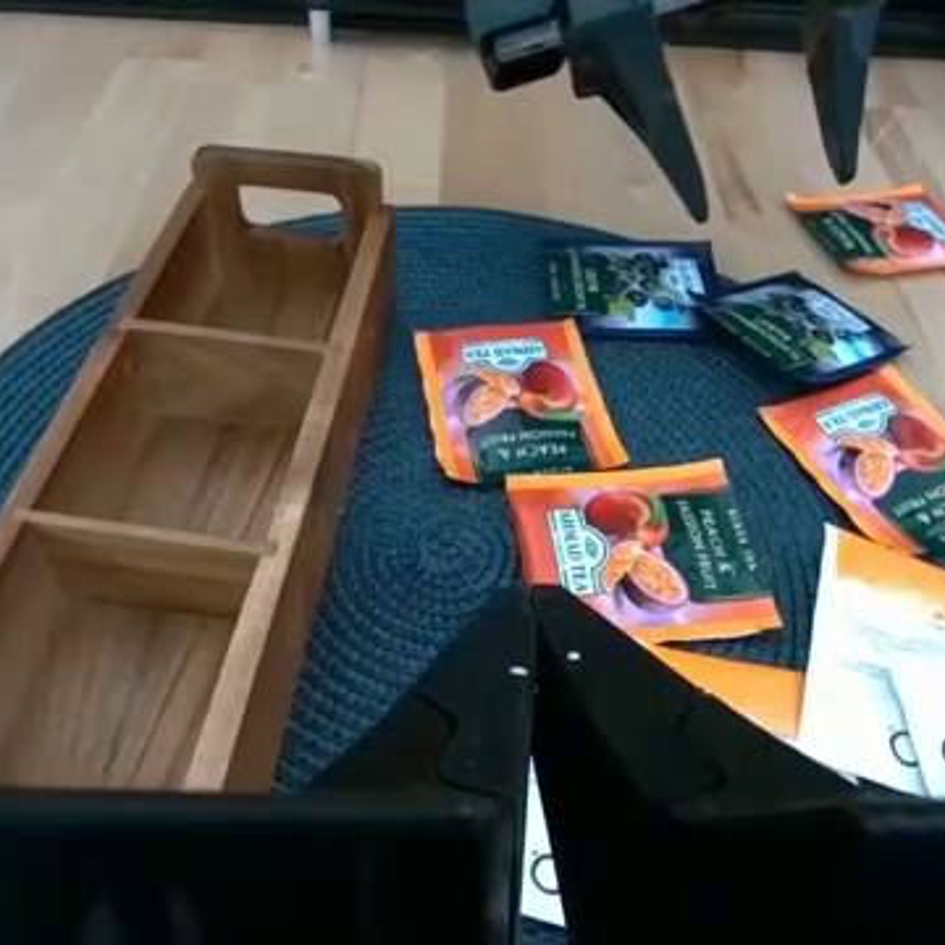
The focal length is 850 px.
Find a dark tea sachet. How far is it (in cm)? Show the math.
Pixel: (633, 287)
Edges: (549, 290), (720, 290)
Apparent size = 720 - 549 = 171 px
True size ~ 7.2 cm
Depth = focal length * true size / apparent size = 850 * 7.2 / 171 = 35.8 cm
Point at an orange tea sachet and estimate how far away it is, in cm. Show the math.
Pixel: (518, 410)
Edges: (428, 410), (598, 390)
Apparent size = sqrt((598 - 428)**2 + (410 - 390)**2) = 171 px
True size ~ 6.4 cm
Depth = focal length * true size / apparent size = 850 * 6.4 / 171 = 31.8 cm
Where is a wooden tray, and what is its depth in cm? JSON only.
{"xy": [108, 660], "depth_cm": 23.2}
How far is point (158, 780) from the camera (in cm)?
21.6
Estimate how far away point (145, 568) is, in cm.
21.9
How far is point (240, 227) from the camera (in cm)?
29.7
